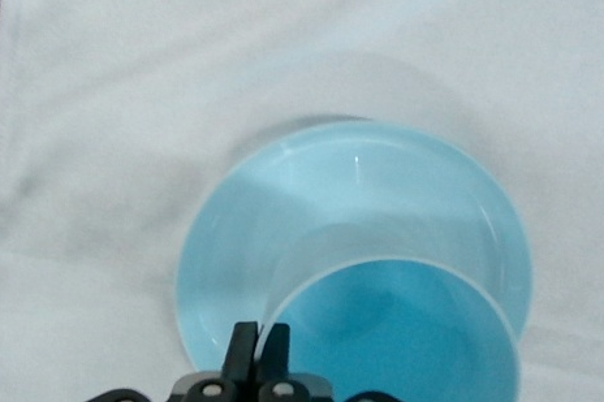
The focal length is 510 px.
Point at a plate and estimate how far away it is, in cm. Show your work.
Position in the image: (249, 241)
Opposite edges: (195, 219), (527, 310)
Span in pixels = sqrt((527 - 195)^2 + (310 - 219)^2) = 344 px
Physical span ≈ 18.8 cm
Depth = focal length * physical span / span in pixels = 510 * 18.8 / 344 = 27.9 cm
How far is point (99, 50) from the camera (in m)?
0.243
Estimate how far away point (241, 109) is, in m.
0.252
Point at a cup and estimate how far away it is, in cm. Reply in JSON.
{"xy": [411, 351], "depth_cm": 23.3}
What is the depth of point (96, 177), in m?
0.258
